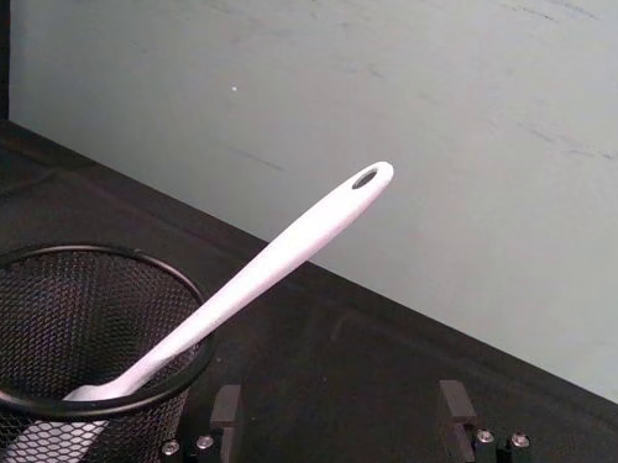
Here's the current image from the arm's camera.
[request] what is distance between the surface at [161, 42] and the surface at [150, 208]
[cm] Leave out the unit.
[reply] 42.1
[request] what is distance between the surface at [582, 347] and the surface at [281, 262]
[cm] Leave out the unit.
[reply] 71.6
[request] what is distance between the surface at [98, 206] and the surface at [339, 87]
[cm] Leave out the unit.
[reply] 39.8
